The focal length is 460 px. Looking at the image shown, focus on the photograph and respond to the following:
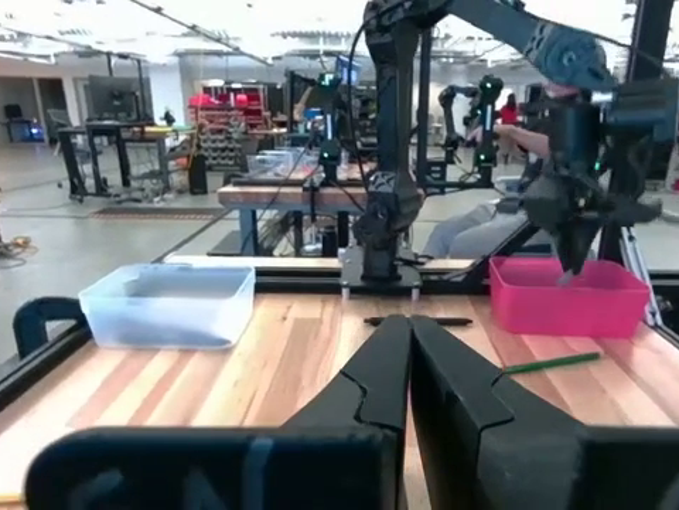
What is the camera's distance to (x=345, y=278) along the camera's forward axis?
0.735m

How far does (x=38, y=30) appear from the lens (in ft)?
13.934

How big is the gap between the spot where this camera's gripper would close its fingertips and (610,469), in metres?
0.074

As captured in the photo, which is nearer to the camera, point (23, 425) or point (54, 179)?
point (23, 425)

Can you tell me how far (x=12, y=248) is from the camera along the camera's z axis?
3762 mm

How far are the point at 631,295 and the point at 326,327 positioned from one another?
39.2cm

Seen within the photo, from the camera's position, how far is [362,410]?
6.3 centimetres

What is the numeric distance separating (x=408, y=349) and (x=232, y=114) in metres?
4.825

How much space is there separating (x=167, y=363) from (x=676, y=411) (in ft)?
1.763

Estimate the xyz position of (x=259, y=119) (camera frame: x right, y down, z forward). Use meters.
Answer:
(-0.780, -1.336, 4.609)

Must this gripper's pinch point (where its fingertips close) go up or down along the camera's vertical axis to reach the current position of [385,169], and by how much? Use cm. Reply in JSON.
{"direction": "up", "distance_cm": 15.0}

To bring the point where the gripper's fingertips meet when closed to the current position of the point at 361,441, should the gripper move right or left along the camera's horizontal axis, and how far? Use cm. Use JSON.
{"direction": "left", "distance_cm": 1.6}

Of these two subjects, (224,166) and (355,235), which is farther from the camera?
(224,166)

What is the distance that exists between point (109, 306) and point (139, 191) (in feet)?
16.671

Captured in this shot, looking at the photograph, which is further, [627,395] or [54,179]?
[54,179]

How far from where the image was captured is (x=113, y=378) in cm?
50.6

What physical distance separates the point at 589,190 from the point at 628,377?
21.6 cm

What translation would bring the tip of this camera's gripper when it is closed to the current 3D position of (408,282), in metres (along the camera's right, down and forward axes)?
(0.090, 0.023, 0.601)

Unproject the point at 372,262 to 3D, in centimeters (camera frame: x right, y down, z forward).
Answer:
(5.4, 1.2, 72.5)

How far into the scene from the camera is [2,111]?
4.557 m

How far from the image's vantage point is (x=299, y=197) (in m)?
1.742

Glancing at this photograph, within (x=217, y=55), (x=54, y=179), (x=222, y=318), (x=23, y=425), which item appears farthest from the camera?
(x=54, y=179)

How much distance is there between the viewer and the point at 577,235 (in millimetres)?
553

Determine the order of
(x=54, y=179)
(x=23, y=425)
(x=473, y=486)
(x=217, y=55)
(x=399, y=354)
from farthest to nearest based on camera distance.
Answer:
(x=54, y=179) > (x=217, y=55) > (x=23, y=425) > (x=399, y=354) > (x=473, y=486)

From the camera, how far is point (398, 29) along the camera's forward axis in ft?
2.034

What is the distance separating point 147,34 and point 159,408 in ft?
15.359

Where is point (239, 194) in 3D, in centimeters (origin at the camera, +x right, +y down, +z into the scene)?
(-37.0, -22.5, 175.3)
